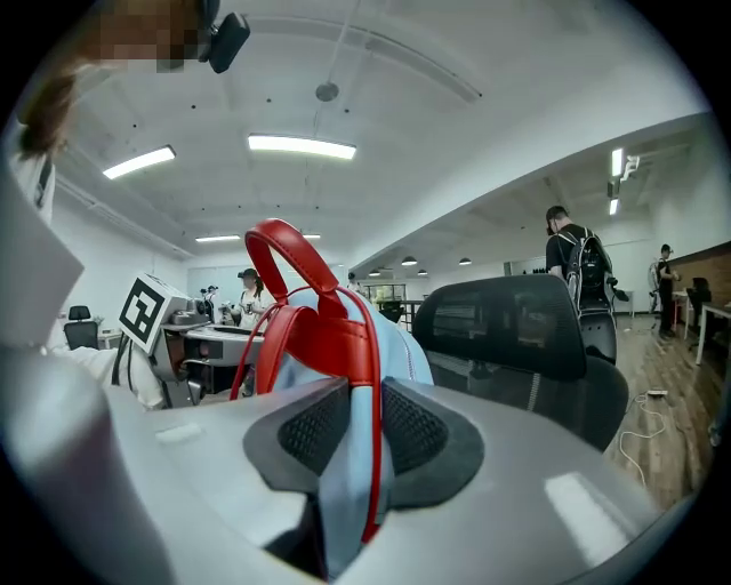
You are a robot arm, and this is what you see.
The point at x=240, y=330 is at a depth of 0.21 m.
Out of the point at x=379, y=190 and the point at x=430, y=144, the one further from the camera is the point at x=379, y=190.
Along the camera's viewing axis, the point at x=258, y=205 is 3.82 m out.
